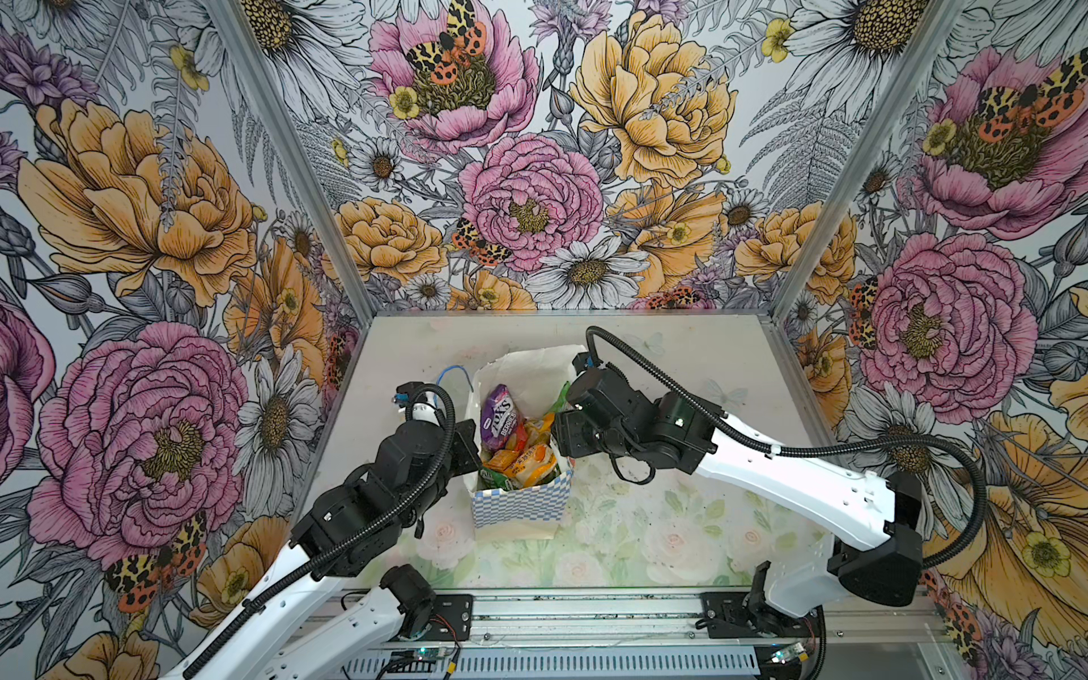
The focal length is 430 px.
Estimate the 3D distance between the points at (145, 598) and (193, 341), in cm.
36.1
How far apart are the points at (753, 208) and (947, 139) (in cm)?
35.4
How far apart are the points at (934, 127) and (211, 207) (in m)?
1.247
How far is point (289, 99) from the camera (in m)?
0.827
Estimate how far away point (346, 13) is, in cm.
73.4
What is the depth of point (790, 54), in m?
0.794
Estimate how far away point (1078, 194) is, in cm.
56.2
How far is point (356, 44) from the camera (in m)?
0.768
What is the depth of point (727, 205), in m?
1.025
